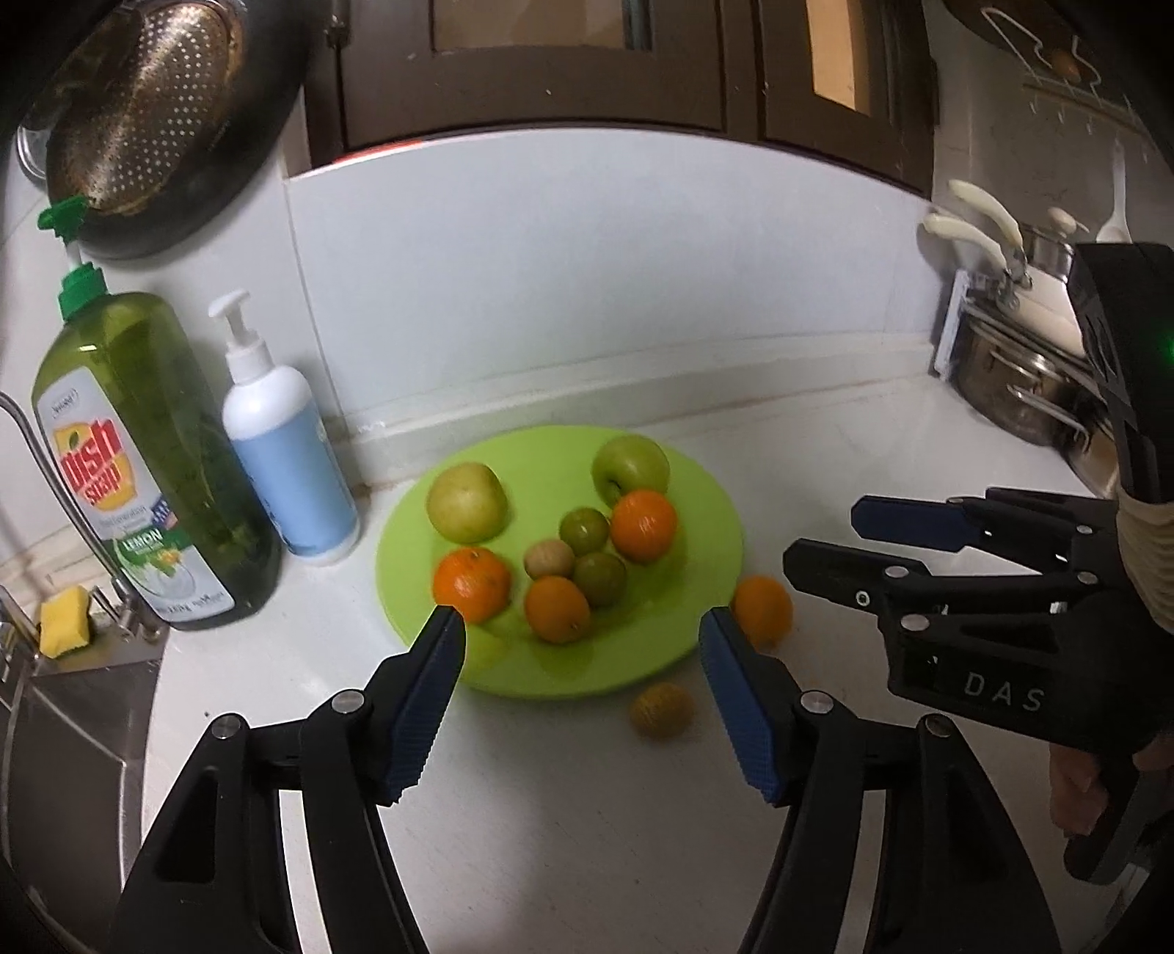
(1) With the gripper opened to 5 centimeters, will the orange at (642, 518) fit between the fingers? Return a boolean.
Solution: true
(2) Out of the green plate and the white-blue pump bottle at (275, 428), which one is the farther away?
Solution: green plate
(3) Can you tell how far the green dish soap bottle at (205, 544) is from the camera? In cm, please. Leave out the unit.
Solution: 19.6
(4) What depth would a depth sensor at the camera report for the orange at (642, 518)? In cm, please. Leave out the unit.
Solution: 24.1
